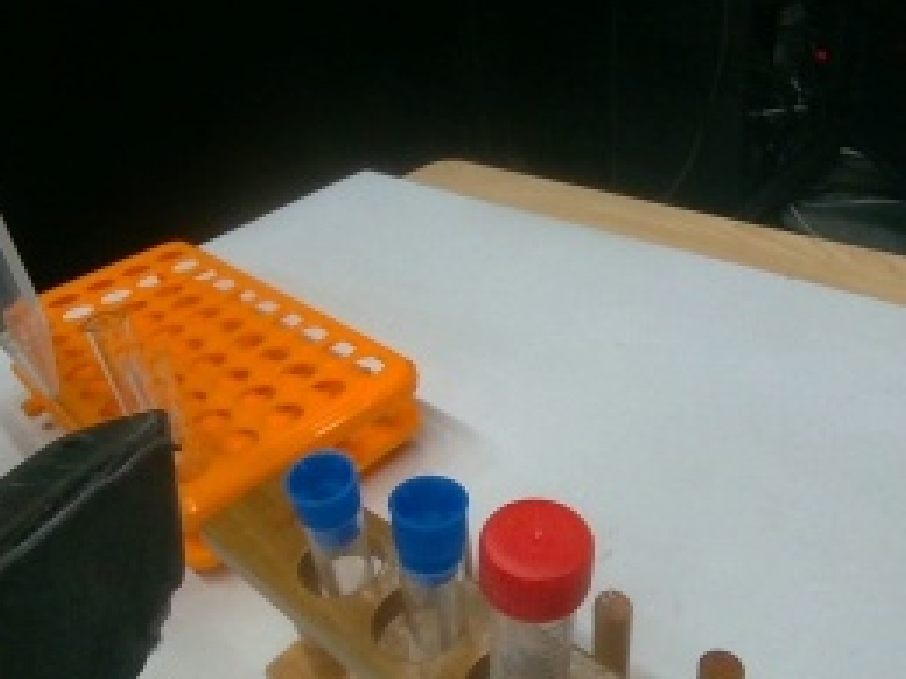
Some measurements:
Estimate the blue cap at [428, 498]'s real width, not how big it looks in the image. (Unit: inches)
About 0.6 in.

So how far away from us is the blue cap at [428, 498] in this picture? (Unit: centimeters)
Approximately 15.8 cm.

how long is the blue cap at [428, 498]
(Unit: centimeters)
It comes to about 2.1 cm.

